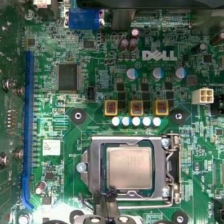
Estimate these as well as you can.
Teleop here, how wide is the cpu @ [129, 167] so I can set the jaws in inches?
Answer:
1.2 in
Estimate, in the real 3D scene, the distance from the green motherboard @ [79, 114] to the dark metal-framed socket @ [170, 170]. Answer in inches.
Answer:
3.1 in
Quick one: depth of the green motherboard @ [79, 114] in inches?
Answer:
6.6 in
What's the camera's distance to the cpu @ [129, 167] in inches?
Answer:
6.3 in
